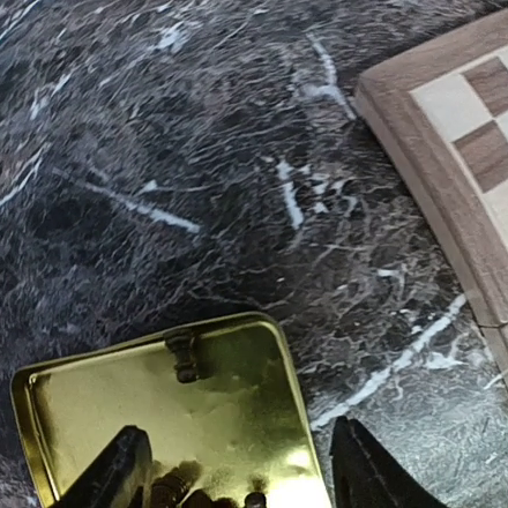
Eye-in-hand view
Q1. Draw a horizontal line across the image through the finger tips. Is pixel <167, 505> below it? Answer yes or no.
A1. Yes.

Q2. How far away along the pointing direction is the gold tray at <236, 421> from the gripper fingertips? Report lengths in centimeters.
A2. 7.2 centimeters ahead.

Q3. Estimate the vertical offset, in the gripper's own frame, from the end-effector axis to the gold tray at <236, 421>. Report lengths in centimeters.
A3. Move 8.1 centimeters down.

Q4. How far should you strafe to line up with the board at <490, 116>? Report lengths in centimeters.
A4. From here, 12.9 centimeters right.

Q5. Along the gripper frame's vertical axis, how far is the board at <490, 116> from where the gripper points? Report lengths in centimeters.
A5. It's 7.3 centimeters up in the gripper's frame.

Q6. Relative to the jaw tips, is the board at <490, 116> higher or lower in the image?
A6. In the image, the board at <490, 116> appears higher than the jaw tips.

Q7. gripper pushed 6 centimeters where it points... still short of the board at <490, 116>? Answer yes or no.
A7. yes

